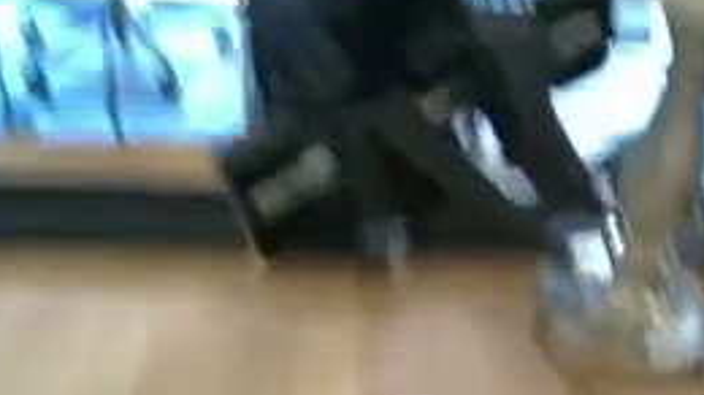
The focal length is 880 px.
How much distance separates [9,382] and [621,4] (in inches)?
16.68

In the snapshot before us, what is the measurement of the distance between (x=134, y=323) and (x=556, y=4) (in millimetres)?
369

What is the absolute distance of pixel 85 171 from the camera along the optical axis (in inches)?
28.83

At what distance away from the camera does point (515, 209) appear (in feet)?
1.035

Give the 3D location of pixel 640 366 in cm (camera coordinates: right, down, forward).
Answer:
(19.6, 11.4, 56.9)

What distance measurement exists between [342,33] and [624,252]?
29.3 centimetres

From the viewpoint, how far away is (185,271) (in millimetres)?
655

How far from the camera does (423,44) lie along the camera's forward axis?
14.02 inches

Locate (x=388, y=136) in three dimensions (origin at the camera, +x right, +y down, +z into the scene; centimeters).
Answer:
(1.5, -2.2, 33.3)

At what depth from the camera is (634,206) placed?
537mm

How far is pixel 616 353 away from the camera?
572mm

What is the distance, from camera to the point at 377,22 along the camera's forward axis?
348 mm

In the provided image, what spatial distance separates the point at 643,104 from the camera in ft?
1.662

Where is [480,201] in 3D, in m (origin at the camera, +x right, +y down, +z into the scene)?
(0.048, 0.002, 0.321)

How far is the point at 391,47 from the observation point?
354 millimetres
